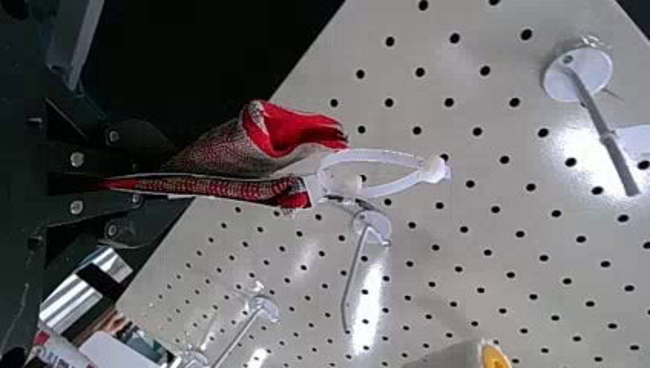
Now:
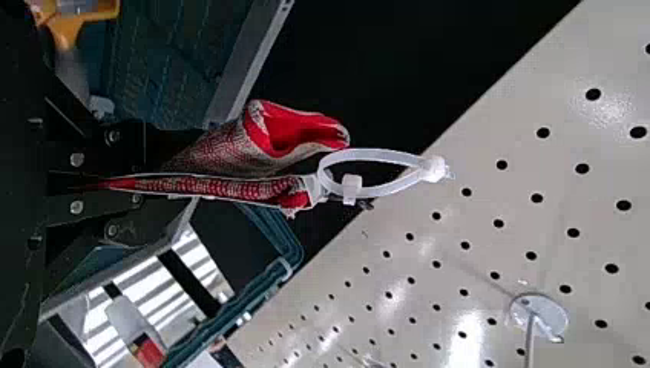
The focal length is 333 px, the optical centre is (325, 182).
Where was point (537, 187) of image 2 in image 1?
[360, 121]
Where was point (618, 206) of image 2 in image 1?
[413, 131]
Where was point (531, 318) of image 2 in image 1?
[365, 228]
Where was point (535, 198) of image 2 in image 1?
[359, 130]
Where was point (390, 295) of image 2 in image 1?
[262, 230]
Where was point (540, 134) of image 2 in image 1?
[357, 75]
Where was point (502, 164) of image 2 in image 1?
[333, 103]
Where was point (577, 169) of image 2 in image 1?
[384, 104]
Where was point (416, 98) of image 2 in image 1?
[263, 47]
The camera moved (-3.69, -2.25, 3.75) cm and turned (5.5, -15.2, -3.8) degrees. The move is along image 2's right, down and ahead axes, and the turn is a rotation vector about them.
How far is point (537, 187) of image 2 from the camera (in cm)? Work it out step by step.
Same point in image 1: (360, 121)
Lens distortion: small
With the camera's turn undone = (360, 121) rotated by (-5.5, 15.2, 3.8) degrees = (456, 156)
Disparity in x = 456 - 537 = -81 px
Pixels from centre = 456 - 325 = 131 px
Depth = (focal length · move right - pixels from centre · move ahead) / disparity = (333 · (-3.69) - 131 · 3.75) / (-81) = (-1228.77 - 491.25) / (-81) = -1720.02 / (-81) = 21.2 cm
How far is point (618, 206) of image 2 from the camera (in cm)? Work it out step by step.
Same point in image 1: (413, 131)
Lens distortion: small
With the camera's turn undone = (413, 131) rotated by (-5.5, 15.2, 3.8) degrees = (518, 169)
Disparity in x = 518 - 618 = -100 px
Pixels from centre = 518 - 325 = 193 px
Depth = (focal length · move right - pixels from centre · move ahead) / disparity = (333 · (-3.69) - 193 · 3.75) / (-100) = (-1228.77 - 723.75) / (-100) = -1952.52 / (-100) = 19.5 cm
